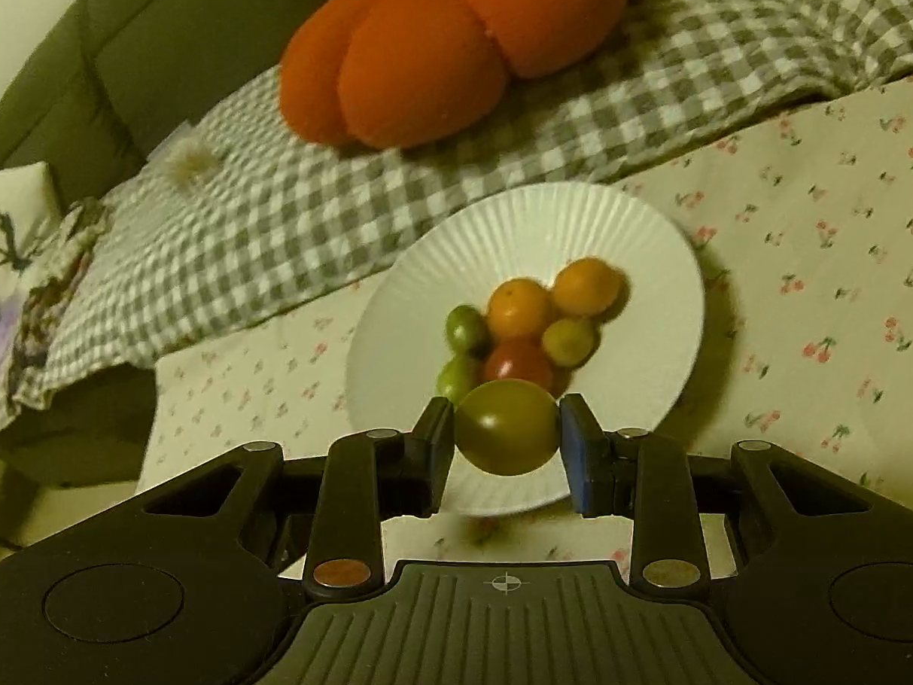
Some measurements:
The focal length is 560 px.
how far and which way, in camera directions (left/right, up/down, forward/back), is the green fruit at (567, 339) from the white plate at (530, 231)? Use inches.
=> 0.7 inches right, then 2.5 inches down, then 2.4 inches back
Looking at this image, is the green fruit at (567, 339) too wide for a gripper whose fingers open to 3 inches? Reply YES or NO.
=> NO
